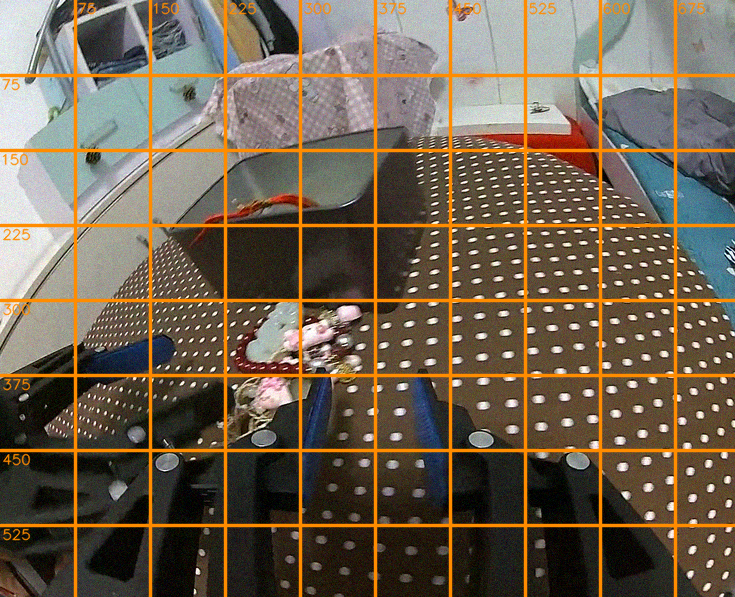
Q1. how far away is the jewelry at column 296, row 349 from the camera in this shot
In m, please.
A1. 0.158 metres

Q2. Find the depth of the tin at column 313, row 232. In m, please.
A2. 0.144 metres

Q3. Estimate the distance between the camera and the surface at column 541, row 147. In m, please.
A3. 1.024 metres

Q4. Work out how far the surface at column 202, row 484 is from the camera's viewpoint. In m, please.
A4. 0.063 metres

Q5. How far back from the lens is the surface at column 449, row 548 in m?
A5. 0.090 metres

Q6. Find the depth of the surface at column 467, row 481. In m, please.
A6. 0.065 metres

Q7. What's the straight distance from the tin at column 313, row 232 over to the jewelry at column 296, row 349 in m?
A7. 0.058 metres

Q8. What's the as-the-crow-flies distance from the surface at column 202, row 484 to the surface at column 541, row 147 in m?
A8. 1.340 metres

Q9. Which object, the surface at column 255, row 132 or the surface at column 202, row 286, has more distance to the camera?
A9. The surface at column 255, row 132

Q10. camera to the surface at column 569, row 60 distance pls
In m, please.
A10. 0.932 metres

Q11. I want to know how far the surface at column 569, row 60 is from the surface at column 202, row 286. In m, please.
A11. 1.592 metres

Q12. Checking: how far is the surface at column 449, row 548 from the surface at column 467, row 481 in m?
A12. 0.054 metres

